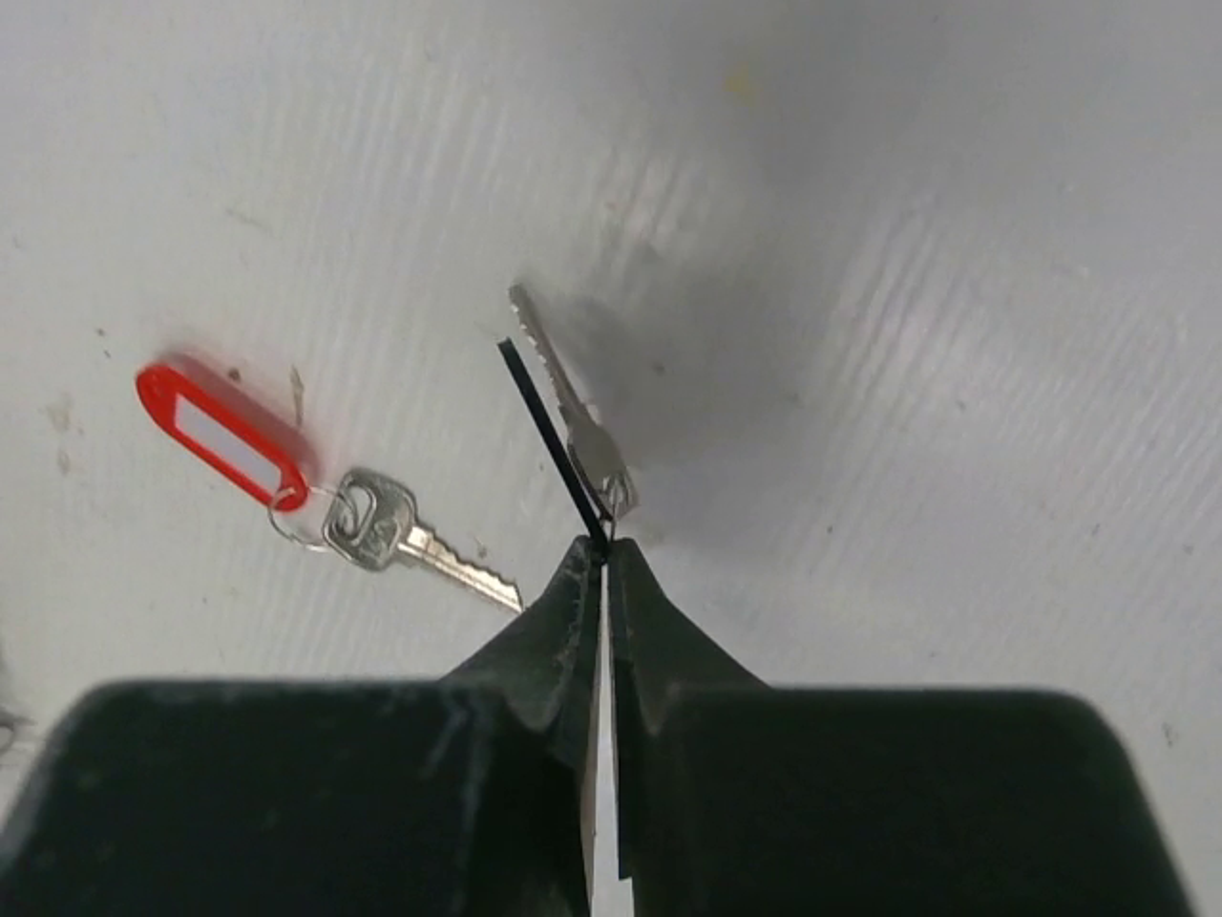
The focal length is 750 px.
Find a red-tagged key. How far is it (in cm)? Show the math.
Location: (252, 447)
Endpoints: (145, 369), (308, 489)
Size in pixels = sqrt((308 - 145)**2 + (489 - 369)**2) = 202 px
Actual size ~ 4.6 cm
Distance = focal length * actual size / size in pixels = 750 * 4.6 / 202 = 17.1 cm
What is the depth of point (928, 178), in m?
0.136
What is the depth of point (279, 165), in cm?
15.6
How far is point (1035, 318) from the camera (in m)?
0.142
